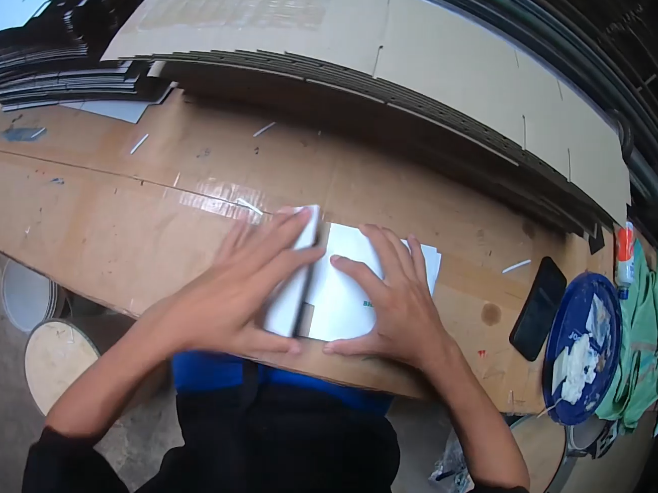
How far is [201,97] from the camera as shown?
0.397 m

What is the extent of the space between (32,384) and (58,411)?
722mm

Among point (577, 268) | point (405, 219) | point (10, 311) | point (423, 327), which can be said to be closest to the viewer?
point (423, 327)

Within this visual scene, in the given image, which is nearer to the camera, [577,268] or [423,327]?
[423,327]

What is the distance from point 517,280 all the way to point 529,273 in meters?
0.034

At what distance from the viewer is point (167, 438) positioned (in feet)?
3.256

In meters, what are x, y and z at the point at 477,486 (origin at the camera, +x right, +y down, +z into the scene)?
(0.208, 0.301, 0.274)

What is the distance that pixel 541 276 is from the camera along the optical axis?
43.9 centimetres

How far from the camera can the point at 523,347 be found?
406 millimetres

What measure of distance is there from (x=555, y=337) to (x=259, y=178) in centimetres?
54.6

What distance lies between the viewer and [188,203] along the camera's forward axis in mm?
364

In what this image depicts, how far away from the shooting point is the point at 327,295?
36.6cm

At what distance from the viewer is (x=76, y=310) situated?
32.78 inches

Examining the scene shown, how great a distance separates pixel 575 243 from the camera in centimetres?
47.9

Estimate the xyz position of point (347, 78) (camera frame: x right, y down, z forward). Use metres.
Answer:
(0.019, -0.136, 0.225)

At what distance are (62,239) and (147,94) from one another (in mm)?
266

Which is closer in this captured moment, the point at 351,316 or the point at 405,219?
the point at 351,316

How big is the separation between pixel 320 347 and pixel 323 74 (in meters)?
0.296

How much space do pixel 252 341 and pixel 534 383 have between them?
1.571 ft

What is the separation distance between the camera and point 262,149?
395mm

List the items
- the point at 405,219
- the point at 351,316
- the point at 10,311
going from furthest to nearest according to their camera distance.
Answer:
the point at 10,311 → the point at 405,219 → the point at 351,316

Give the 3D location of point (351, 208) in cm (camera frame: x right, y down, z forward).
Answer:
(3.0, -4.9, 40.2)
